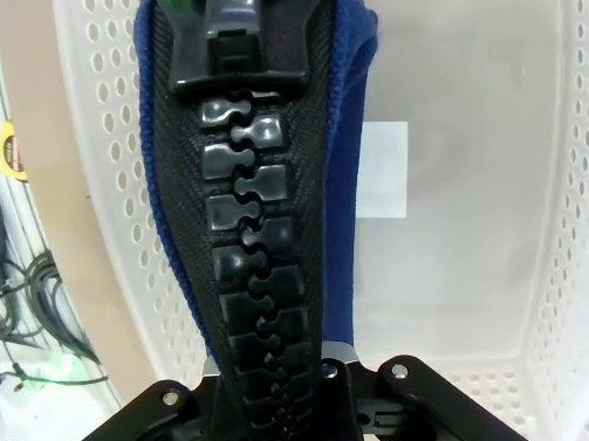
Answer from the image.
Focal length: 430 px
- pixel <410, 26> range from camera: 18.7 cm
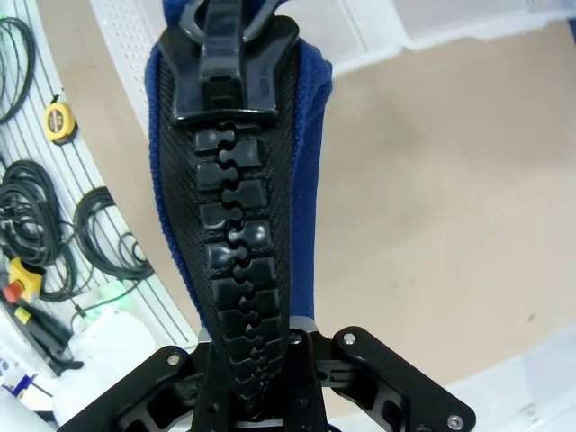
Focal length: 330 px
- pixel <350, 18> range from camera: 27.7 cm
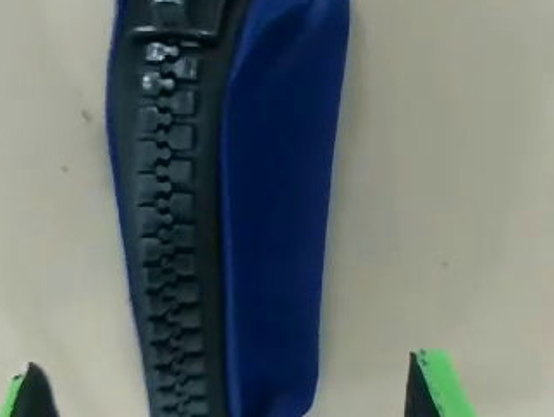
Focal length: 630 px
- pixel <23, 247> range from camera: 23.2 cm
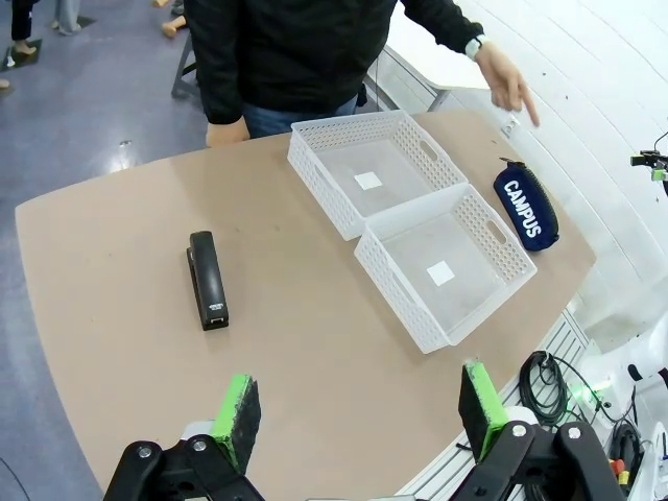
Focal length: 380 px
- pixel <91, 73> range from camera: 174.0 cm
